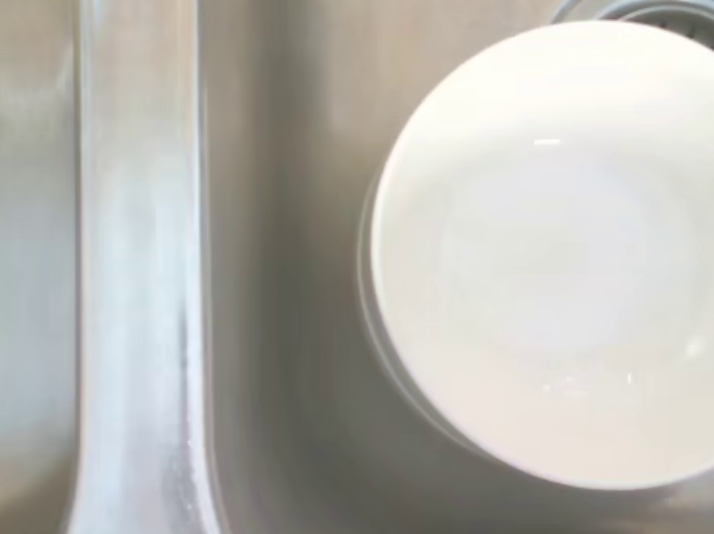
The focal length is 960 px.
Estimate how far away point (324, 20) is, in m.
0.426
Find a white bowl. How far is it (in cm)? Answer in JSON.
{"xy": [596, 254], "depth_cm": 34.3}
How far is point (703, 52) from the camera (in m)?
0.326
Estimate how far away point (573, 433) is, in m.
0.320
